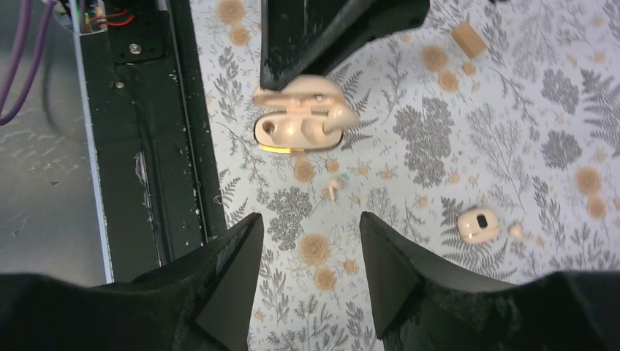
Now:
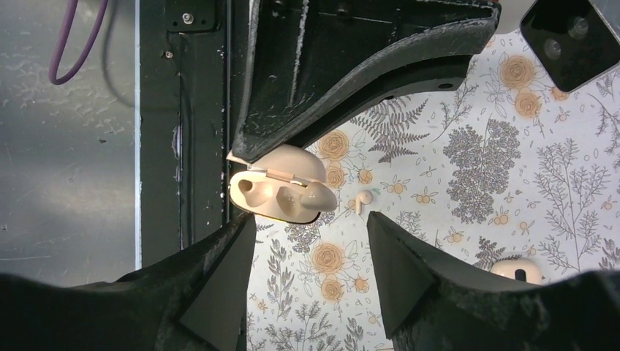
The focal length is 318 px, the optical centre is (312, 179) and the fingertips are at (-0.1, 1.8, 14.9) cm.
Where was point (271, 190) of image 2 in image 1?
[293, 127]
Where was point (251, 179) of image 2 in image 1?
[273, 119]
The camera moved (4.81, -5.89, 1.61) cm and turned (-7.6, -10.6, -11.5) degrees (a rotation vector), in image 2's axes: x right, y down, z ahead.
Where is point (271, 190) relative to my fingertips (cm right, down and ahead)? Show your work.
Match in image 1: (293, 127)
Lens distortion: small
Corrected for the turn = (293, 127) rotated by (7.6, 10.6, 11.5) degrees = (368, 85)
Shift in y = 85 - 190 = -105 px
Pixels from centre = 85 - 179 = -94 px
Depth = (focal length * move down - pixels from centre * move ahead) / shift = (318 * (-5.89) - (-94) * 1.61) / (-105) = (-1873.02 - (-151.34)) / (-105) = -1721.68 / (-105) = 16.4 cm
Right of the camera = (x - centre x) * depth / focal length = (271 - 312) * 16.4 / 318 = -2.1 cm
Down from the camera = (y - centre y) * depth / focal length = (190 - 179) * 16.4 / 318 = 0.6 cm
From the fingertips = (right, down, depth) - fingertips = (-2.1, 0.6, 16.4) - (-0.1, 1.8, 14.9) = (-2.0, -1.2, 1.5) cm
Would the fingertips close on that exact spot? no
